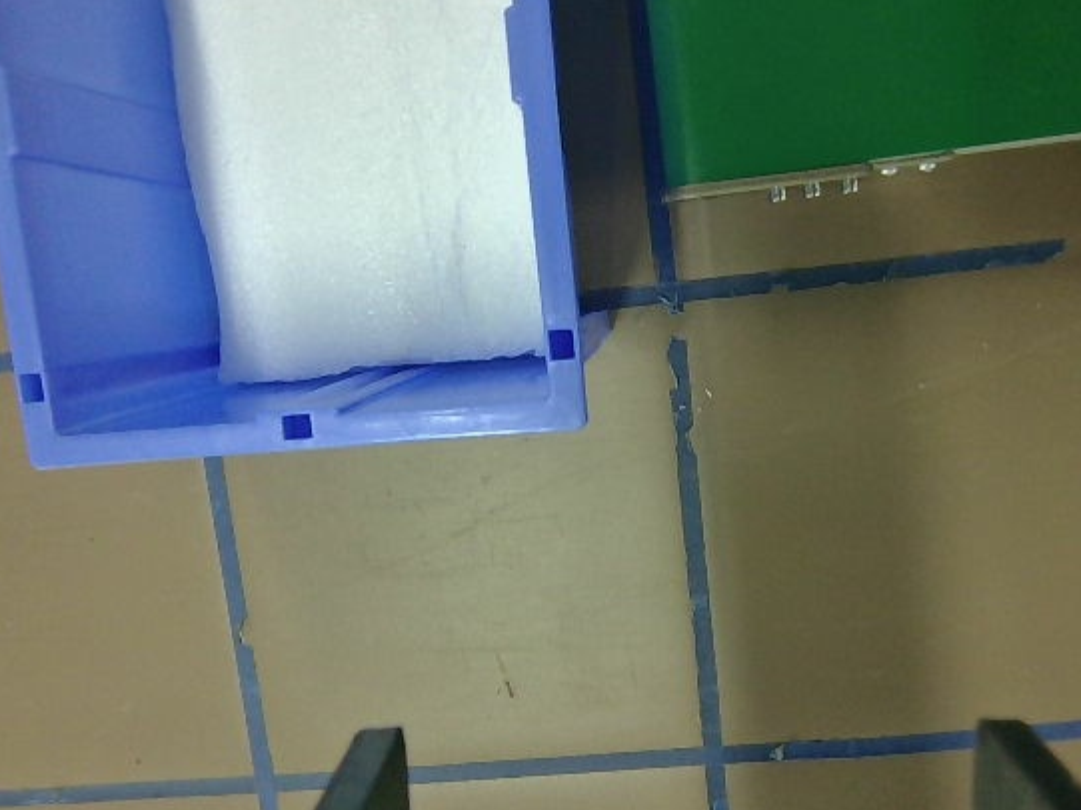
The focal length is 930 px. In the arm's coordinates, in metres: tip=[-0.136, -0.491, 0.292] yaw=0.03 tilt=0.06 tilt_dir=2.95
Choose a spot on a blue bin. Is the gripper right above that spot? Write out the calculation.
Blue bin: at (100, 249)
Where the gripper would land: (675, 468)
Gap right in the picture ≈ -0.222 m
Gap up in the picture ≈ 0.106 m
Picture right, in the arm's axes = (cos(yaw), sin(yaw)) = (cos(0.03), sin(0.03)) = (1.000, 0.030)
Picture up, in the arm's axes = (-sin(yaw), cos(yaw)) = (-0.030, 1.000)
Move = gap right · picture right + gap up · picture up = -0.222 · (1.000, 0.030) + 0.106 · (-0.030, 1.000) = (-0.225, 0.099) m
Goal = tip + move = (-0.136, -0.491) + (-0.225, 0.099) = (-0.361, -0.392) m
Distance to move = √((-0.225)² + 0.099²) = 0.246 m
Lined up (within 0.02 m)? 0.246 ≥ 0.02, so no
